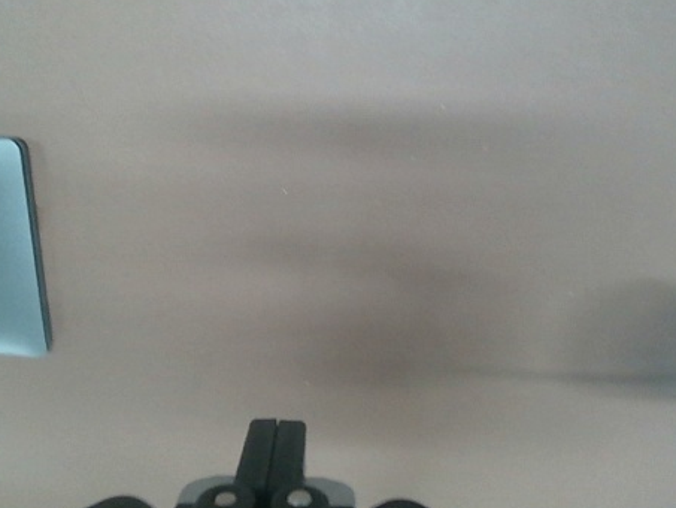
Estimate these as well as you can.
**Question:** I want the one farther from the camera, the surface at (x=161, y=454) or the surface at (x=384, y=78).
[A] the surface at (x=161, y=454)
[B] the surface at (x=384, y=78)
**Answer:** A

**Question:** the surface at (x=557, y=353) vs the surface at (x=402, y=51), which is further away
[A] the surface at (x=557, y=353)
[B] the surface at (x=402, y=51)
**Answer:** A

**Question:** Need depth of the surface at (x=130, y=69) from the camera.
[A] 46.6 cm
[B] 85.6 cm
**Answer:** A

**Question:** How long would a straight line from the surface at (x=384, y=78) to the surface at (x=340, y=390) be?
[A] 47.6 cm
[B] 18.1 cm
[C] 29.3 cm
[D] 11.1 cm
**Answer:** C

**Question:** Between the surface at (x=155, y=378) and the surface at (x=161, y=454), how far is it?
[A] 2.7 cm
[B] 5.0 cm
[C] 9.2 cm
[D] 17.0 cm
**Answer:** C

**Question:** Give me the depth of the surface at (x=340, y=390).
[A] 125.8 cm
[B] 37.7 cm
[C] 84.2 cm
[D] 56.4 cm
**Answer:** D

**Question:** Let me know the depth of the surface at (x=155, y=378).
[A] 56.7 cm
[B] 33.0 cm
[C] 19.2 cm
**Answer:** A

